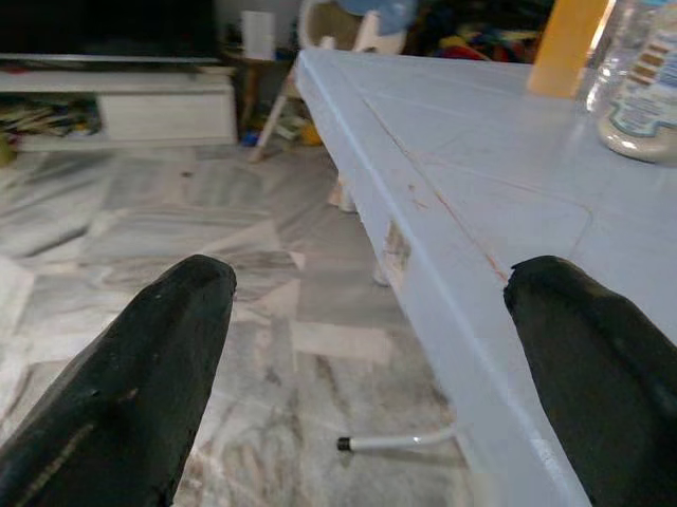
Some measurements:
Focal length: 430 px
Tell me: the spot at <590, 359> or the spot at <345, 363>, which is nearer the camera? the spot at <590, 359>
Between the spot at <557, 29> and the spot at <633, 151>, which is further from where the shot was taken? the spot at <557, 29>
Depth of the spot at <52, 255> from the viewer? 52.4 inches
How far does the spot at <299, 395> lie from the point of view of this shot? 39.0 inches
From this vantage point, how far off is the spot at <277, 288>? 50.1 inches
Distance, the spot at <345, 363> to the spot at <557, 29>? 32.6 inches
What distance is there between the spot at <52, 255> and the spot at <299, 395>? 36.3 inches
